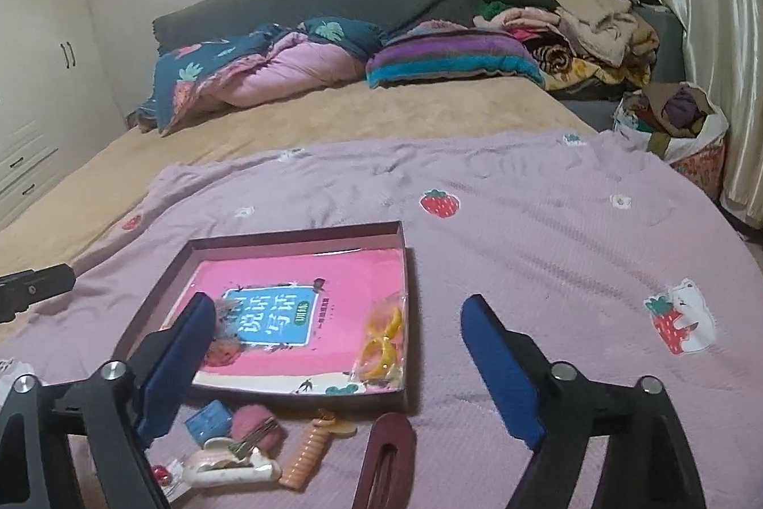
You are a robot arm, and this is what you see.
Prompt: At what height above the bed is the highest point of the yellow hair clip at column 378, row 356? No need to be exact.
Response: 3 centimetres.

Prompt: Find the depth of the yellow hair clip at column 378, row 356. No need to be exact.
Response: 29 centimetres.

